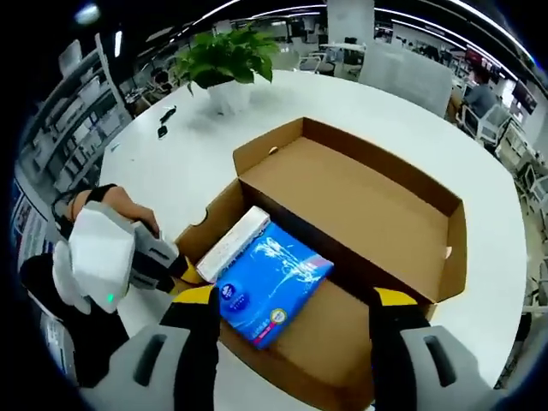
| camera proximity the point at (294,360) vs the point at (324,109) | the point at (294,360) |
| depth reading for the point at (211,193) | 356 mm |
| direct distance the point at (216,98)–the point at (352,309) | 676 mm |
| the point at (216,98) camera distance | 492 mm |
